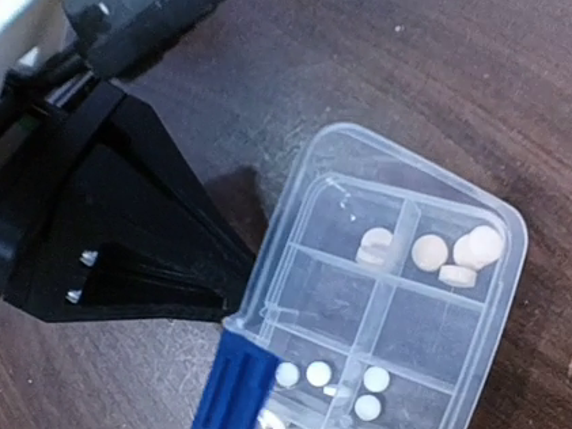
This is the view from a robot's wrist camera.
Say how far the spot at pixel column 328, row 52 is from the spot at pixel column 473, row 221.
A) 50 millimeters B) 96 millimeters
B)
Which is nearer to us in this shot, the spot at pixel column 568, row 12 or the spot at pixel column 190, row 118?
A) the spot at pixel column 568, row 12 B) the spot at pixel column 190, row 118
A)
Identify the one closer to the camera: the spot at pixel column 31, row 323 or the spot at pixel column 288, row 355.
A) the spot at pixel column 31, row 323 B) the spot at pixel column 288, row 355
B)
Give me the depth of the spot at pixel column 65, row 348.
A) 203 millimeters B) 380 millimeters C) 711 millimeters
A)
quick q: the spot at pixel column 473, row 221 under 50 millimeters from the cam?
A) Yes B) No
B)
